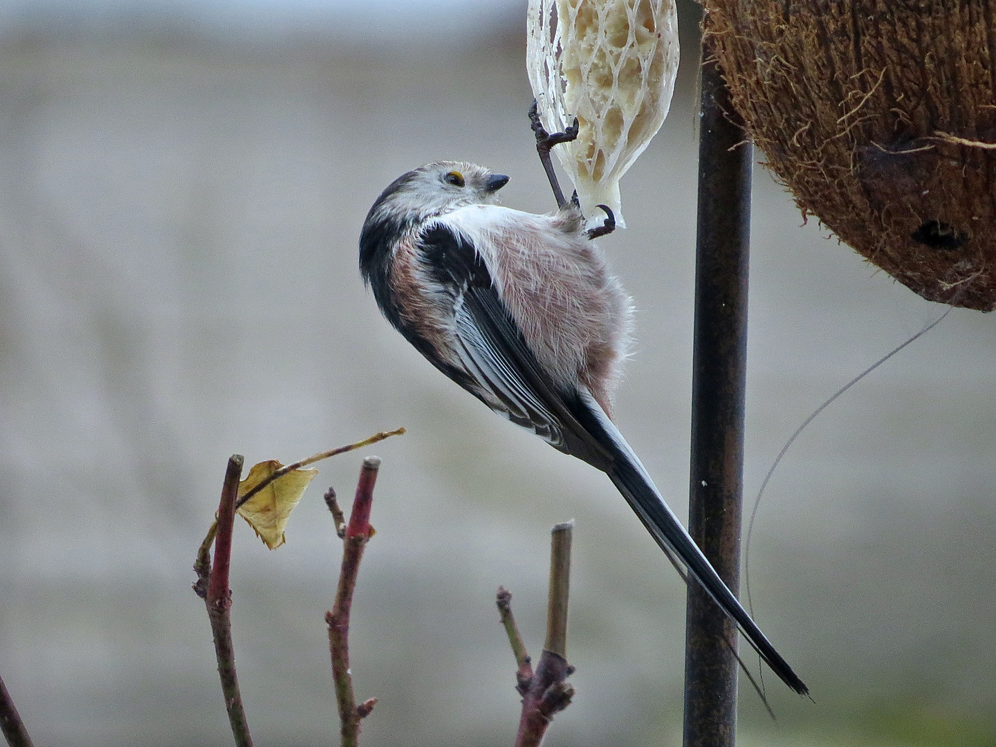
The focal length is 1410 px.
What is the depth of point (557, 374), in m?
0.28
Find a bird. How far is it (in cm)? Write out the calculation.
Pixel: (527, 333)
Endpoints: (403, 178), (806, 692)
Size in pixels = sqrt((806 - 403)^2 + (692 - 178)^2) = 653 px
Actual size ≈ 13.3 cm
Distance from the camera = focal length * actual size / size in pixels = 1410 * 13.3 / 653 = 28.7 cm
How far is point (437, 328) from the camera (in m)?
0.29
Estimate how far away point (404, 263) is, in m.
0.29
